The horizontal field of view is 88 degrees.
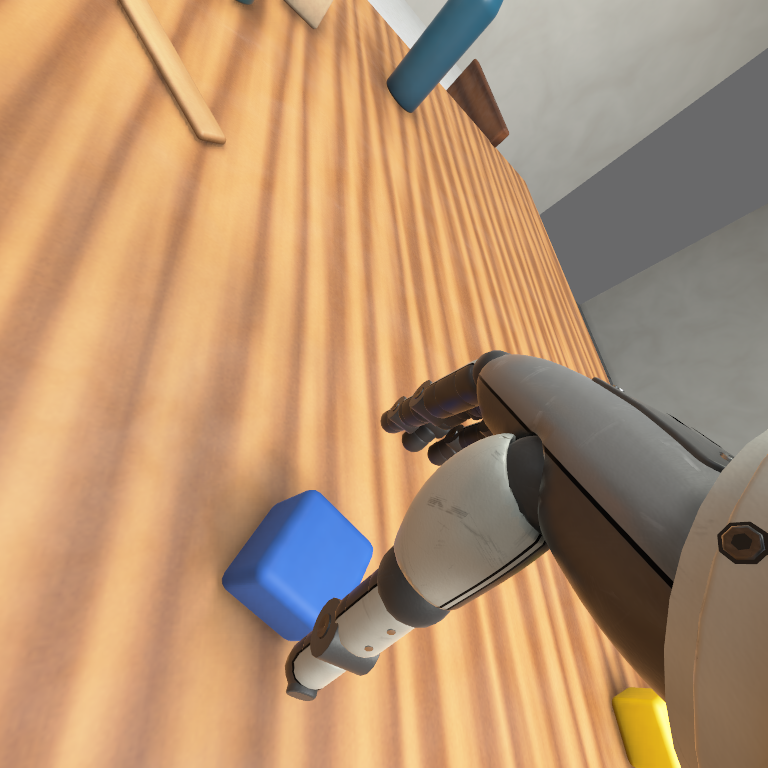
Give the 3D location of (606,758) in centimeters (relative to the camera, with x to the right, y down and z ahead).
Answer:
(18.6, 31.3, 32.8)

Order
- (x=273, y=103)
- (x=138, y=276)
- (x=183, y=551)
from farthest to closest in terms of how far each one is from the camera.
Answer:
1. (x=273, y=103)
2. (x=138, y=276)
3. (x=183, y=551)

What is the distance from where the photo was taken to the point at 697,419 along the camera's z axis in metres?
4.203

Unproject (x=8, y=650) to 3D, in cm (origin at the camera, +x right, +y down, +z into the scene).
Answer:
(-12.7, 9.0, 13.3)

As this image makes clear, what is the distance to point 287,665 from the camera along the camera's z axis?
0.357ft

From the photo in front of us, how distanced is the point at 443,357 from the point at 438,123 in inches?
24.98

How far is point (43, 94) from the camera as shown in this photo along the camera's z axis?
226 mm

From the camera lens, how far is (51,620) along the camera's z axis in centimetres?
14.3

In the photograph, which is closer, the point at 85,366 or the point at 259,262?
the point at 85,366

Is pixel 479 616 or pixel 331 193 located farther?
pixel 331 193

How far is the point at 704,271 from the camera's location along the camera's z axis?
451.0cm

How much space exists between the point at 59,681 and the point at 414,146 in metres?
0.720

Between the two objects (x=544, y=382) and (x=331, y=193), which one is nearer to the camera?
(x=544, y=382)

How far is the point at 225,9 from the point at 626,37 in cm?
319.2

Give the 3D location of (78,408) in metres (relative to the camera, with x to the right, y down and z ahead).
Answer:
(-0.136, 0.011, 0.175)

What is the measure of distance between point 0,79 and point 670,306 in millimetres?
5793

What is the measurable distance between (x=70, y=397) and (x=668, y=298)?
19.208ft

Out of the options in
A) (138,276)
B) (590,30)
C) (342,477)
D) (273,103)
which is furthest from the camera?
(590,30)

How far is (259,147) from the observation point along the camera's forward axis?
34.8cm

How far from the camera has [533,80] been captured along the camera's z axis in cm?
261.8

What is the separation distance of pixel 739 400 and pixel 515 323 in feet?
15.744

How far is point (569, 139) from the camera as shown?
2.996 m

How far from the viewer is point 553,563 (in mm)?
399
